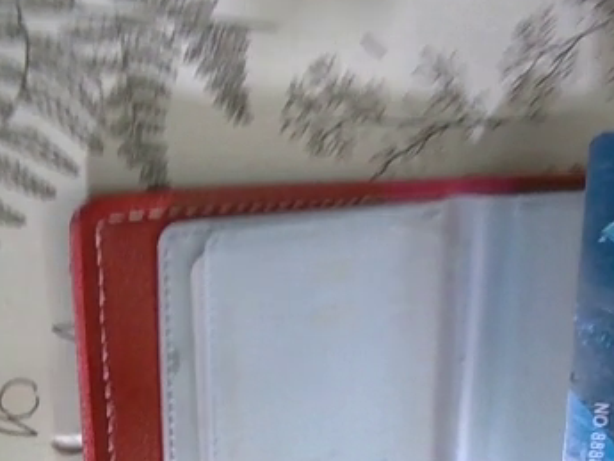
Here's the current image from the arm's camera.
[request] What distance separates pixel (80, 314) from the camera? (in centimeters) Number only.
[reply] 10
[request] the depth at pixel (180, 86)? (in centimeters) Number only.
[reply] 11
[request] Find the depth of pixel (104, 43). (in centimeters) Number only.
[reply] 10
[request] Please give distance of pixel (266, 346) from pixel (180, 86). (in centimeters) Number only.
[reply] 4
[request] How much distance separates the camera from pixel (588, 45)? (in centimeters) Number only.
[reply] 17
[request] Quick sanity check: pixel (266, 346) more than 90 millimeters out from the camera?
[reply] yes
